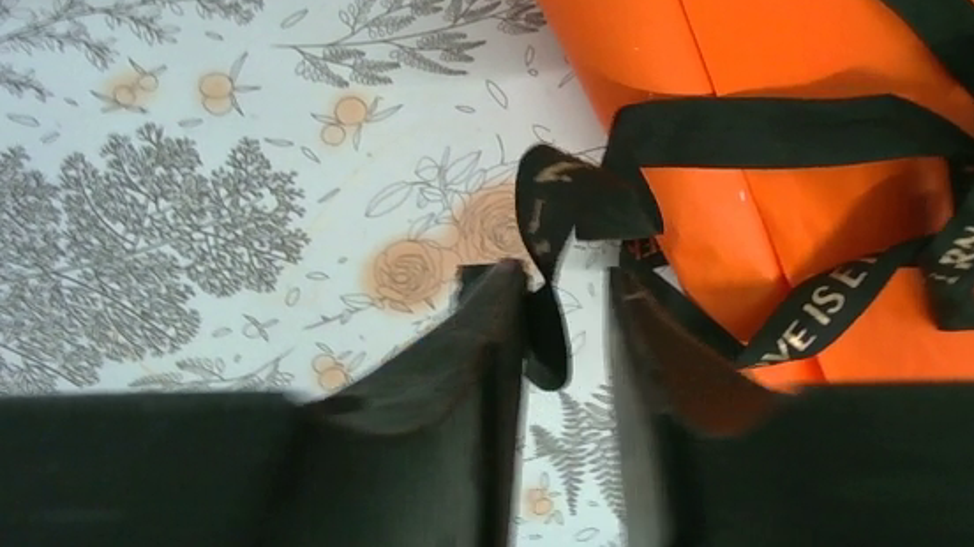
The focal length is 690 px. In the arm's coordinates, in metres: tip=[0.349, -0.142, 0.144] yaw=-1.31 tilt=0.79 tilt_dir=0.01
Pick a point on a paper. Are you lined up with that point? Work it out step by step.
Paper: at (847, 13)
Where the gripper would land if lowered vertically: (487, 200)
Offset right in the picture ≈ 0.122 m
Offset up in the picture ≈ 0.070 m
Picture right, in the arm's axes = (cos(yaw), sin(yaw)) = (cos(-1.31), sin(-1.31)) = (0.258, -0.966)
Picture up, in the arm's axes = (-sin(yaw), cos(yaw)) = (0.966, 0.258)
Move = offset right × picture right + offset up × picture up = 0.122 × (0.258, -0.966) + 0.070 × (0.966, 0.258) = (0.099, -0.100) m
Target = tip + move = (0.349, -0.142) + (0.099, -0.100) = (0.448, -0.242) m
Distance to move = √(0.099² + (-0.100)²) = 0.141 m
Lined up (within 0.02 m)? 0.141 ≥ 0.02, so no
